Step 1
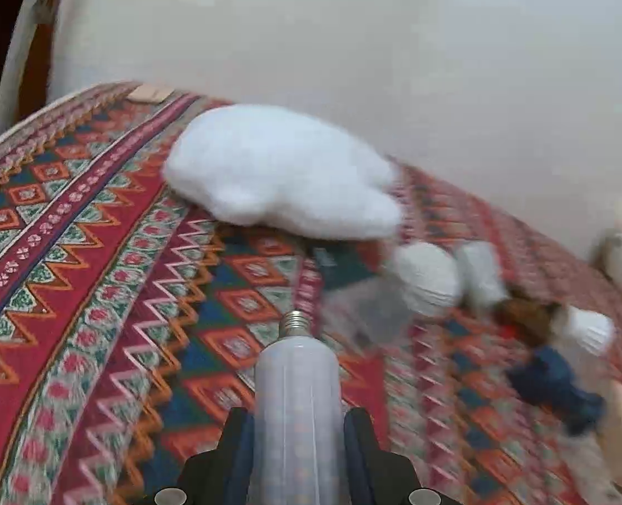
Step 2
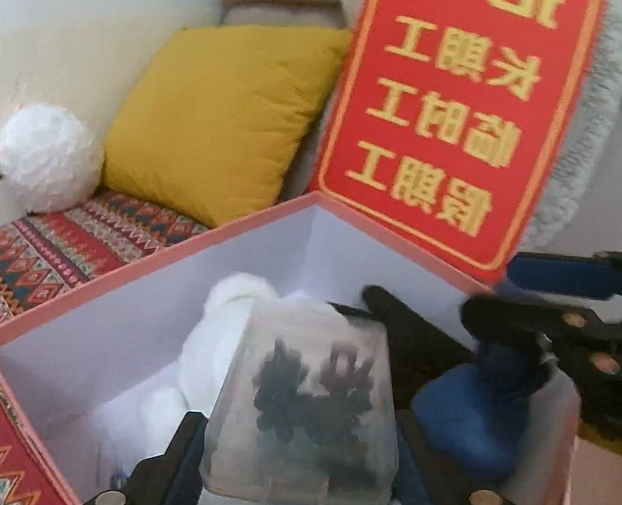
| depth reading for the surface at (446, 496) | 6.1 cm |
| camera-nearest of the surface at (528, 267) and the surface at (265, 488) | The surface at (265, 488) |
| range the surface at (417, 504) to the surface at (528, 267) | 14.6 cm |
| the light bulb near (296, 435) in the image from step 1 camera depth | 9.6 cm |
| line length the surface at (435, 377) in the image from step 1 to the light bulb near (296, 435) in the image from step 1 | 16.3 cm |
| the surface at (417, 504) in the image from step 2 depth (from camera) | 6.6 cm |
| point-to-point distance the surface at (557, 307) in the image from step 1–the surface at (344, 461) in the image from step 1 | 35.0 cm |
